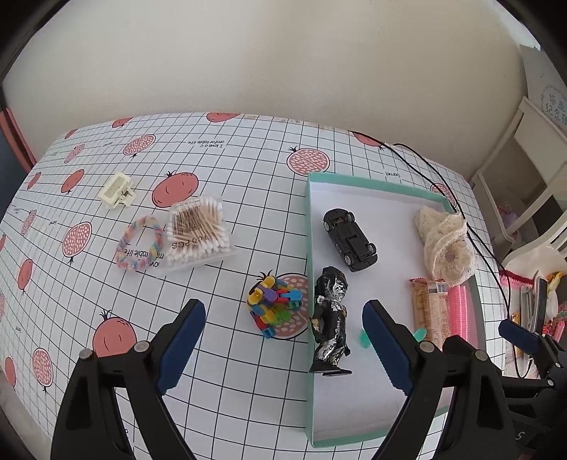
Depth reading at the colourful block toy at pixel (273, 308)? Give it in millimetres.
179 mm.
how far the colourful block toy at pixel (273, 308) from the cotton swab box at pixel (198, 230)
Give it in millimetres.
Straight line: 107 mm.
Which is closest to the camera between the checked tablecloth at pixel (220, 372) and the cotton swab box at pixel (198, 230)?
Pretty sure it's the checked tablecloth.
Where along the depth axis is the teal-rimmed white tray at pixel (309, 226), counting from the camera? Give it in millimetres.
Somewhere near 229 mm.
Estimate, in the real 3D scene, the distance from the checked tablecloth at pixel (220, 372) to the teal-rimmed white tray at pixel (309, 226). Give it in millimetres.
About 172 mm apart.
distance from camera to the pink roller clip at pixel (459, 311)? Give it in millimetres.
186 mm.
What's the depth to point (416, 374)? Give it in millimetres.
That's 57 mm.
